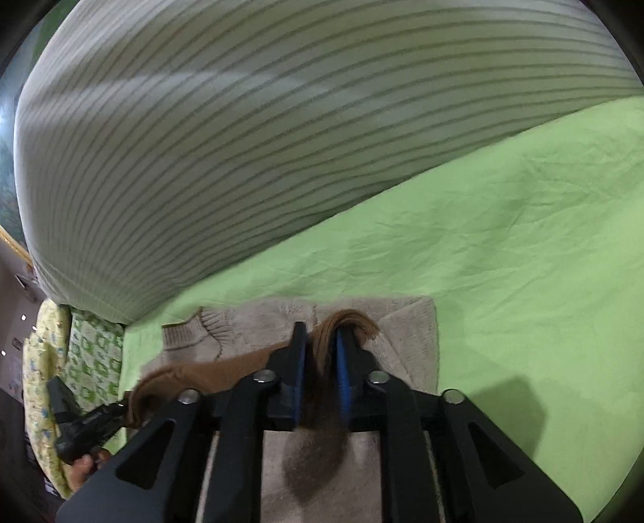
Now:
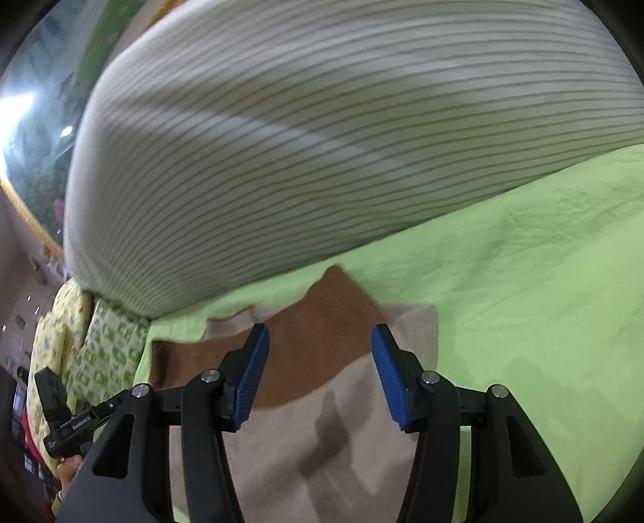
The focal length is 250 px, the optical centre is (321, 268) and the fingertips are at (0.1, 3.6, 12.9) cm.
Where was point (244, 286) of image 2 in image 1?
[197, 283]
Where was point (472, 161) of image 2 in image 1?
[473, 89]
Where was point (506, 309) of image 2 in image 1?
[535, 296]
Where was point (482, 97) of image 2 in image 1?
[475, 3]
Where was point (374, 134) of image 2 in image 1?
[319, 57]
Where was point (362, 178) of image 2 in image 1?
[309, 122]
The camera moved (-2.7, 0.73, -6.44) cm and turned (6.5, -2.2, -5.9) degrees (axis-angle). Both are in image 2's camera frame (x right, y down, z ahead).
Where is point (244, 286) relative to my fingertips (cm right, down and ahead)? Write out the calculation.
Match in image 1: (197, 283)
Lens distortion: too large to triangulate
Estimated depth ≈ 31.2 cm
Right of the camera ≈ -10.0 cm
Down from the camera ≈ 2.3 cm
Offset = (right, down, depth) − fingertips = (-10.0, 2.3, 31.2) − (0.1, 3.6, 12.9) = (-10.1, -1.3, 18.3) cm
Between the fingers? no
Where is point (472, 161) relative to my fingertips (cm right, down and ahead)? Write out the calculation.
Match in image 1: (473, 89)
Lens distortion: too large to triangulate
Estimated depth ≈ 16.9 cm
Right of the camera ≈ 12.8 cm
Down from the camera ≈ -9.1 cm
Offset = (right, down, depth) − fingertips = (12.8, -9.1, 16.9) − (0.1, 3.6, 12.9) = (12.7, -12.7, 4.0) cm
Between the fingers? no
